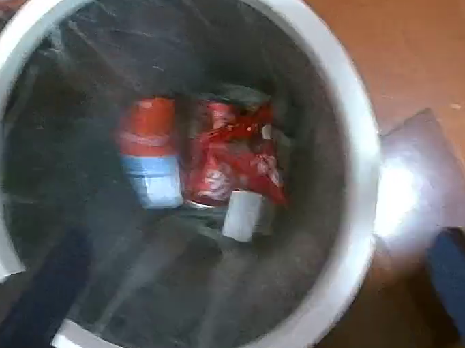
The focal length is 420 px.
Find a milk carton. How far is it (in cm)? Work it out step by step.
Pixel: (148, 153)
Edge pixels: (144, 99), (156, 208)
Size in the image = √((156 - 144)² + (208 - 99)²) = 110 px
True size ≈ 10.1 cm
Distance from the camera = focal length · true size / size in the image = 420 · 10.1 / 110 = 38.6 cm
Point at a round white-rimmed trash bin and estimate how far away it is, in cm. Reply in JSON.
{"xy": [334, 58], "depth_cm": 19.3}
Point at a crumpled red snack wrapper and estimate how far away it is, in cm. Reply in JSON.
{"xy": [235, 153], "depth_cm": 40.3}
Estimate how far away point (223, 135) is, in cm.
40.2
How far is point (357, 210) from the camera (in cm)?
18.9
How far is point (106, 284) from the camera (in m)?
0.27
